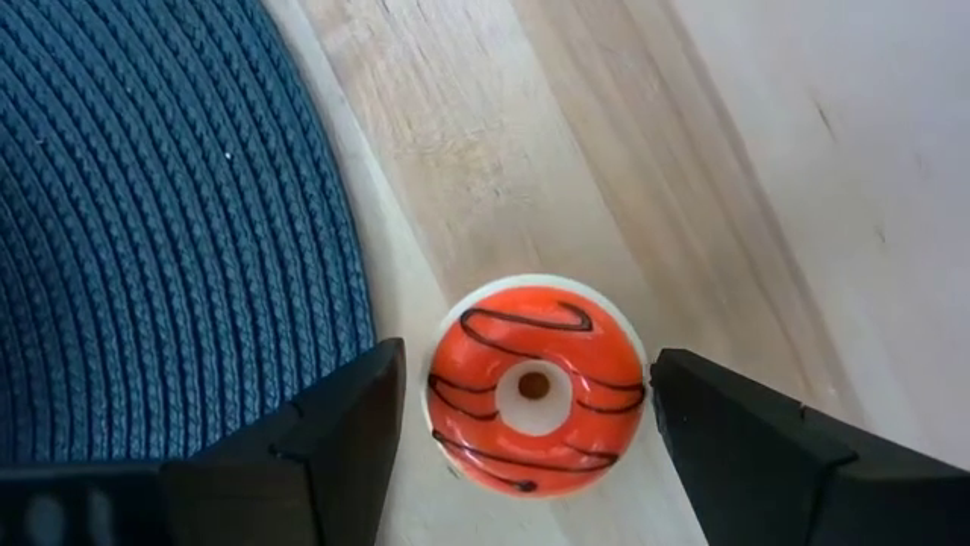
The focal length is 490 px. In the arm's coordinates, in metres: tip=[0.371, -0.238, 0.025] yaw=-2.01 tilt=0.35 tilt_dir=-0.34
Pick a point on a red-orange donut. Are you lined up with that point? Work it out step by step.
Red-orange donut: at (537, 325)
Going straight down, the gripper lands at: (534, 364)
Gap right in the image ≈ 0.000 m
Gap up in the image ≈ 0.010 m
Image right, in the arm's axes = (cos(yaw), sin(yaw)) = (cos(-2.01), sin(-2.01)) = (-0.425, -0.905)
Image up, in the arm's axes = (-sin(yaw), cos(yaw)) = (0.905, -0.425)
Move = gap right * image right + gap up * image up = 0.000 * (-0.425, -0.905) + 0.010 * (0.905, -0.425) = (0.009, -0.004) m
Goal = tip + move = (0.371, -0.238) + (0.009, -0.004) = (0.380, -0.242) m
Length of the move = sqrt(0.009^2 + (-0.004)^2) = 0.010 m
Lined up (within 0.02 m)? 0.010 < 0.02, so yes
